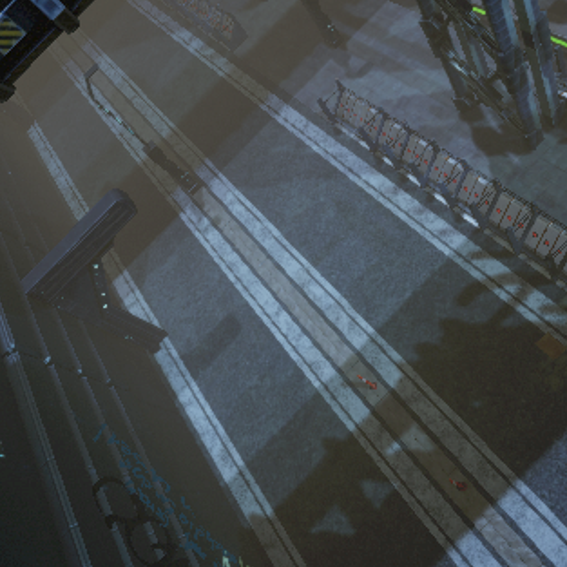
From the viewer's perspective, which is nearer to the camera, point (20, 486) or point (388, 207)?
point (20, 486)

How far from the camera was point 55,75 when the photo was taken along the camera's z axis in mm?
32369

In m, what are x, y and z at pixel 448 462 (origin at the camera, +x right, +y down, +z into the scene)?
(3.83, 4.08, 13.11)

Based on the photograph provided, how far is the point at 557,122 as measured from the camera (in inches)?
588

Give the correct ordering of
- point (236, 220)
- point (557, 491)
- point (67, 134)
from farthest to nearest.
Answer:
point (67, 134) > point (236, 220) > point (557, 491)

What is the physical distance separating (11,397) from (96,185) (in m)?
15.1

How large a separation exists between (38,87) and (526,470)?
103 feet

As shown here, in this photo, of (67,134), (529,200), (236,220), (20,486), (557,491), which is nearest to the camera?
(20,486)

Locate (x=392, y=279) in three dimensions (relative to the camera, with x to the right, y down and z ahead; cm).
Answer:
(309, -12, 1590)

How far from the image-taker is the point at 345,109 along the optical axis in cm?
1895

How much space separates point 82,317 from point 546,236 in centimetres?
1270

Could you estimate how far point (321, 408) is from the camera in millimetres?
15438

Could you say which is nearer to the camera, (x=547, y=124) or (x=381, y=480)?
(x=381, y=480)

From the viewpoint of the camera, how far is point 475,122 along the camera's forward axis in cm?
1659

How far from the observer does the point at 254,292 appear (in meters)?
18.4

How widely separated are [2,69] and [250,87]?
15.6 m

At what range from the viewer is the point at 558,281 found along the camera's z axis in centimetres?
1339

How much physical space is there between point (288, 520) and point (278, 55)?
1713 centimetres

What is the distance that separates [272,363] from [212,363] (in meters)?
2.18

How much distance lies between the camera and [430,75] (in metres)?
18.3

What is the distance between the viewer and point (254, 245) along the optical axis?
19186 mm

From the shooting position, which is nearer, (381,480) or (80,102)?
(381,480)

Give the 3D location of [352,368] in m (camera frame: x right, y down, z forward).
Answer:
(1.91, 2.24, 15.41)
